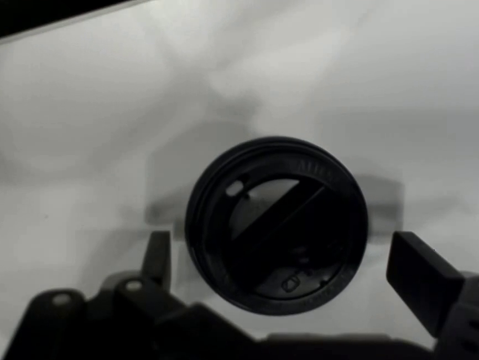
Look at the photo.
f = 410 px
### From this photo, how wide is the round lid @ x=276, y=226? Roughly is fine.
about 7 cm

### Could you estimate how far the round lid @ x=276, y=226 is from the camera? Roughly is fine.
about 16 cm

